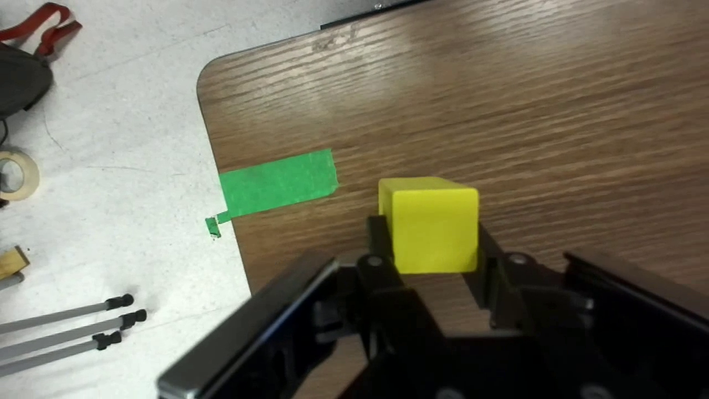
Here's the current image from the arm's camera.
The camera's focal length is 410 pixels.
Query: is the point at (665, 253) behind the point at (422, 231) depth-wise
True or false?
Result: true
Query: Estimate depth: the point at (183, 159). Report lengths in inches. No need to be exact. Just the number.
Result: 35
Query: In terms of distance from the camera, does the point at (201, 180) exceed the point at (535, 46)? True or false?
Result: true
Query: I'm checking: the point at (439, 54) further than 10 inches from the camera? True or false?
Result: false
